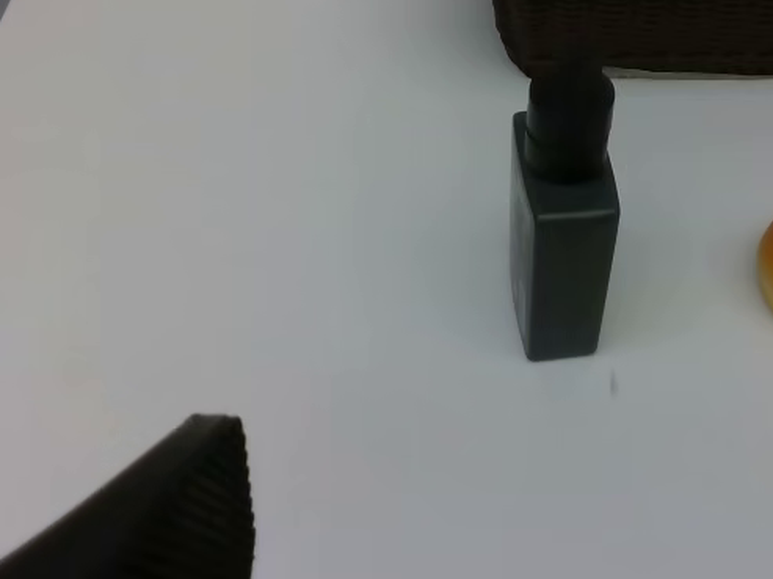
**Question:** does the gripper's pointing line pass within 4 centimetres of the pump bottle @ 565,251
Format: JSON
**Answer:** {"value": false}

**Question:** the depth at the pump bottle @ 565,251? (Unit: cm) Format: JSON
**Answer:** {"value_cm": 35.7}

